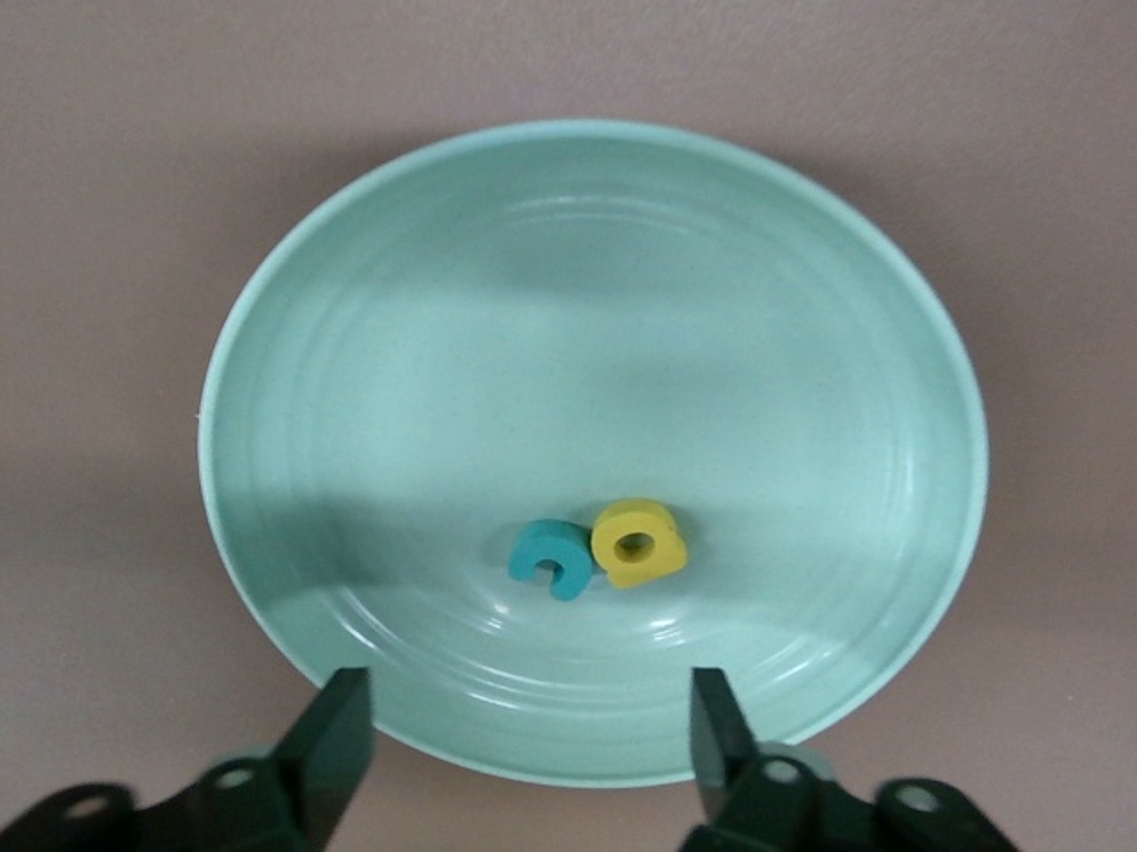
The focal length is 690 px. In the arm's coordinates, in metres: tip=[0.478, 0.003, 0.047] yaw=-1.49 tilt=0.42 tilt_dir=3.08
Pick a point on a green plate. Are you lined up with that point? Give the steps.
Green plate: pixel (587, 302)
Going straight down, the gripper lands at: (547, 571)
Error right in the image ≈ 0.012 m
Error up in the image ≈ 0.079 m
Image right, in the arm's axes = (cos(yaw), sin(yaw)) = (cos(-1.49), sin(-1.49)) = (0.081, -0.997)
Image up, in the arm's axes = (-sin(yaw), cos(yaw)) = (0.997, 0.081)
Move = error right * image right + error up * image up = 0.012 * (0.081, -0.997) + 0.079 * (0.997, 0.081) = (0.080, -0.006) m
New position = tip + move = (0.478, 0.003) + (0.080, -0.006) = (0.558, -0.003) m
Distance to move = sqrt(0.080^2 + (-0.006)^2) = 0.080 m
Lined up (within 0.02 m)? 0.080 >= 0.02, so no
